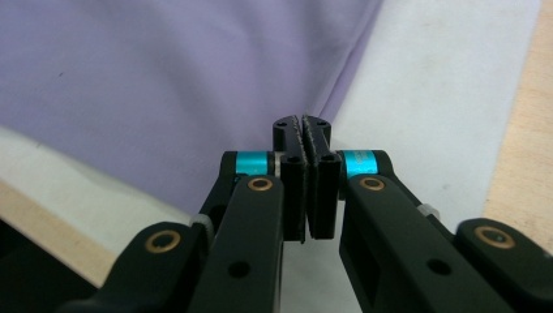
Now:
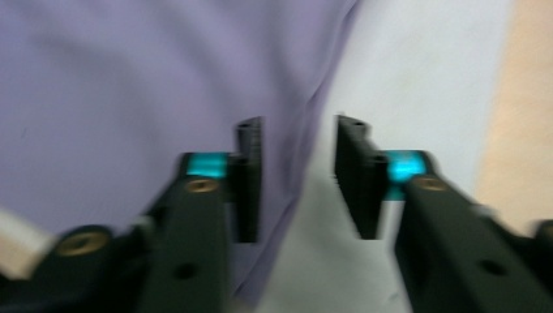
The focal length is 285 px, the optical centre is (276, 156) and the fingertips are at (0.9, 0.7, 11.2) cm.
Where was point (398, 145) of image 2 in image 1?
[413, 132]
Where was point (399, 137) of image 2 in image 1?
[418, 122]
